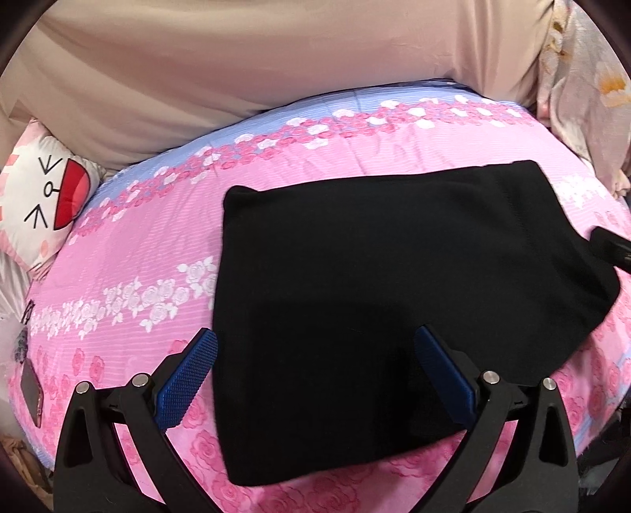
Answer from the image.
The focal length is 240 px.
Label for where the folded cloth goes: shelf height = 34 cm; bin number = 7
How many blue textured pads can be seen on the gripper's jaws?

Two pads

Taking the spot at (379, 284) as the reference, how far behind it is the beige sheet at (276, 67) in depth in centimeters? No need to be exact.

around 20cm

Find the distance between the pink rose-print bedspread at (130, 253) and the camera. (Unit: centimeters) No need to be exact.

around 27cm

Camera distance of pixel (228, 62) in centimeters? No need to be exact.

around 29cm

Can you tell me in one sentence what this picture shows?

A gripper with blue textured pads reaches toward a piece of black cloth spread out on a pink floral bed cover, with a white patterned cushion off to the left.

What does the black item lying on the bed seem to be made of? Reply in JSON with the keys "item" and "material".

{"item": "black item on the bed", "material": "fabric"}

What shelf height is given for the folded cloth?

34 cm

If you stretched a string from the pink rose-print bedspread at (130, 253) straight to the spot at (379, 284), how long would it be in centimeters? No need to be exact.

around 32cm

